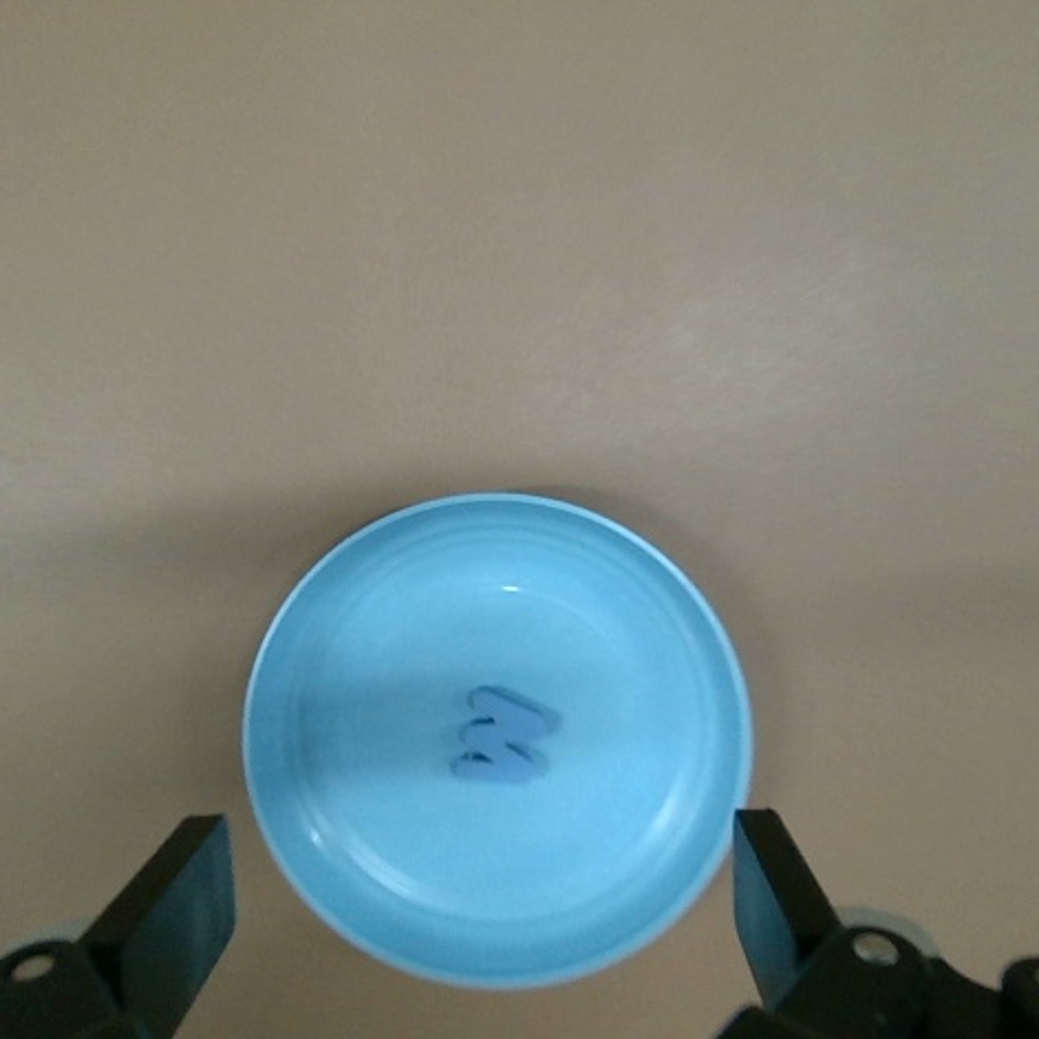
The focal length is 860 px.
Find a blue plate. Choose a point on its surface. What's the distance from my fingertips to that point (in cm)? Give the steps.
Where the fingertips would meet: at (484, 824), depth ≈ 16.4 cm
Blue plate: at (499, 724), depth ≈ 34.5 cm
Ahead = object depth - fingertip depth = 34.5 - 16.4 = 18.1 cm
Right of the fingertips ≈ -0.6 cm
Down from the fingertips ≈ 2.6 cm
Total distance = sqrt(ahead^2 + right^2 + down^2) = sqrt(18.1^2 + (-0.6)^2 + 2.6^2) = 18.3 cm
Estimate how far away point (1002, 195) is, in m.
0.335
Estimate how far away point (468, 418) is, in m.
0.346
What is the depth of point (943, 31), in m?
0.330
